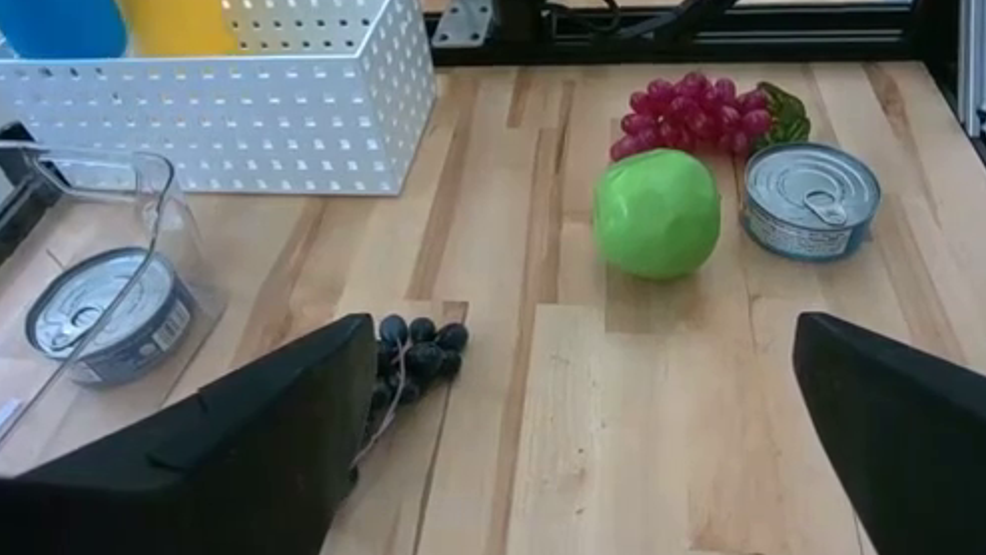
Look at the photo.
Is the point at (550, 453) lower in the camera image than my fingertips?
Yes.
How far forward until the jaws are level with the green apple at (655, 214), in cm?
That'd be 25.6 centimetres.
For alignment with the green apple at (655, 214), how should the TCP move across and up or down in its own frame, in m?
Move the gripper 0.061 metres right and 0.067 metres down.
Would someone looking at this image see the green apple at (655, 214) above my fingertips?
Yes.
